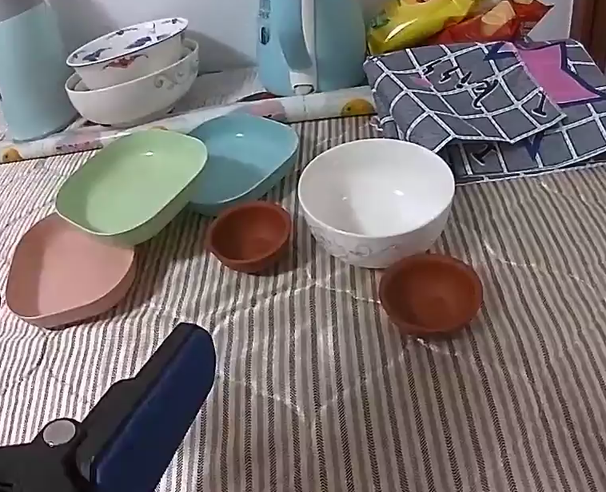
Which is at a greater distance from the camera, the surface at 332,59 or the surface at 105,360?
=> I think the surface at 332,59.
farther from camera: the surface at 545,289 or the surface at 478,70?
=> The surface at 478,70 is further away.
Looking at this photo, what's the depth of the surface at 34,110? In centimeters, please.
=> Approximately 62.7 centimetres.
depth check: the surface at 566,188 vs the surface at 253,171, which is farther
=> The surface at 253,171 is deeper.
